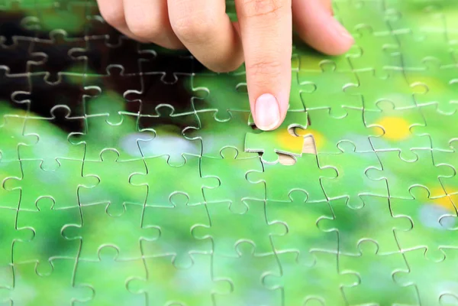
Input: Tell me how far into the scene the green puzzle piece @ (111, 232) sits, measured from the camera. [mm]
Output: The camera is 228 mm from the green puzzle piece @ (111, 232).
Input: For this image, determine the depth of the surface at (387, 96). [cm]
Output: The depth is 26.6 cm.
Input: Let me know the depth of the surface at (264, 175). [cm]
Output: The camera is 24.2 cm from the surface at (264, 175).
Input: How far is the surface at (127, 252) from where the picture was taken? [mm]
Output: Roughly 224 mm.
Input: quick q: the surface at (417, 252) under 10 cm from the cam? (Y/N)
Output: N
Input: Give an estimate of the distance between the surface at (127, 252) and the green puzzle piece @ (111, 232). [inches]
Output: I'd say 0.3 in.
